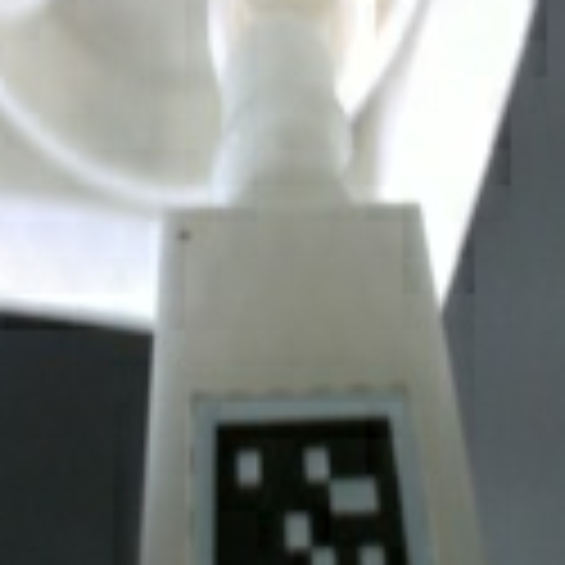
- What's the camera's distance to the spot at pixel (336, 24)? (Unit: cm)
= 14.6
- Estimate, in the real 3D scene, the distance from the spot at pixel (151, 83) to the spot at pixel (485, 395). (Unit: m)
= 0.129
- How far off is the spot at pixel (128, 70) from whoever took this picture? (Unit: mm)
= 160
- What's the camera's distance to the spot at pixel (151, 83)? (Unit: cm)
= 16.1
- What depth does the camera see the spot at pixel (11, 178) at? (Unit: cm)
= 15.2
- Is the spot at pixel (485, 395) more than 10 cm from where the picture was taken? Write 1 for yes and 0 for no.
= 1
